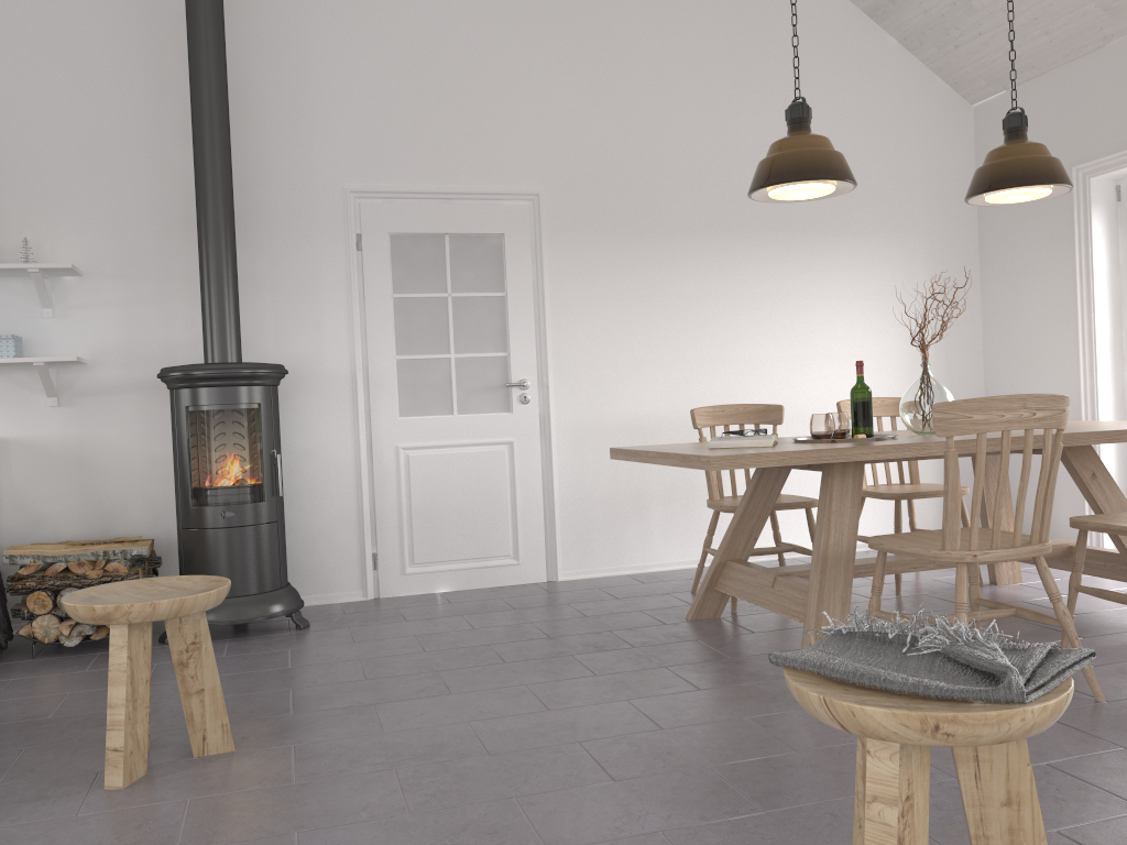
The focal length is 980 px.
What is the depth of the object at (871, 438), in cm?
376.6
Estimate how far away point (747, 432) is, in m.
3.651
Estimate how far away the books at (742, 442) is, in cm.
366.8
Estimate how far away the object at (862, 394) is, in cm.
377.1
